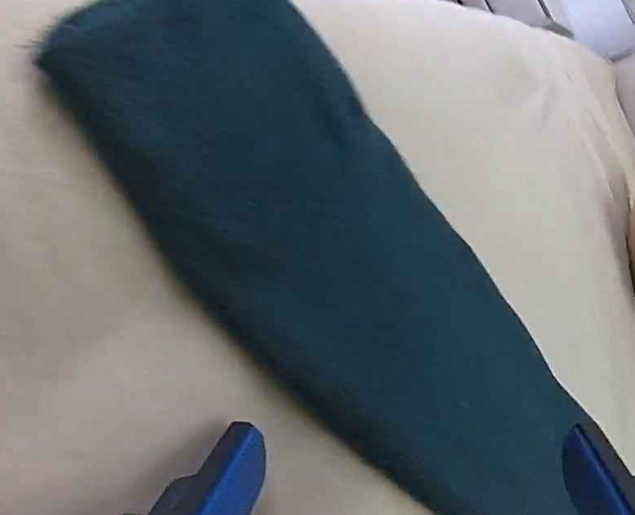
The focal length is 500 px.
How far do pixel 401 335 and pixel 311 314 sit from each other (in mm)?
39

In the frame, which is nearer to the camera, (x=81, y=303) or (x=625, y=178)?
(x=81, y=303)

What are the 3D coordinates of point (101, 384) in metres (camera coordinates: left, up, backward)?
(0.048, -0.026, -0.100)

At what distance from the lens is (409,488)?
0.490ft

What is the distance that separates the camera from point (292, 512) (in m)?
0.116

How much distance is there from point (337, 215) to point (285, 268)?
0.098 ft

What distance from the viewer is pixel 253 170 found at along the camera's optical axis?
0.467 ft

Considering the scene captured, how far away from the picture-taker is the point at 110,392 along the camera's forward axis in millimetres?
100

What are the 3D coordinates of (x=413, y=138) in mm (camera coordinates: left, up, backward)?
(-41, 52, -212)

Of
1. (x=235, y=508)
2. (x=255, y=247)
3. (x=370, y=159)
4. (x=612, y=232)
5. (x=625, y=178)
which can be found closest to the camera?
(x=235, y=508)

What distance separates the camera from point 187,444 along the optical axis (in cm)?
10.9

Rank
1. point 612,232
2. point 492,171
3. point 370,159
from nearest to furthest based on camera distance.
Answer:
point 370,159
point 492,171
point 612,232

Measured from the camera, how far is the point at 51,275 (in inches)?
3.90

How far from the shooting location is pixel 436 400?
0.169m

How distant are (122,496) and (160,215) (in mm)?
67

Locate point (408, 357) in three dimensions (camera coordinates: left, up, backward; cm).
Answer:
(-3.0, -3.4, -16.5)

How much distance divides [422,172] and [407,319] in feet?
0.232

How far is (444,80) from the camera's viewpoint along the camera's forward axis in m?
0.257

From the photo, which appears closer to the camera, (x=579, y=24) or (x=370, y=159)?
(x=370, y=159)

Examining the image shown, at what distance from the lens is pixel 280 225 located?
0.470 feet

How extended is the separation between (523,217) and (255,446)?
0.236 m

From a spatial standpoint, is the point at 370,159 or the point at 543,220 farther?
the point at 543,220

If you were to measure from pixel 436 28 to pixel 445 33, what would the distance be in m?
0.012
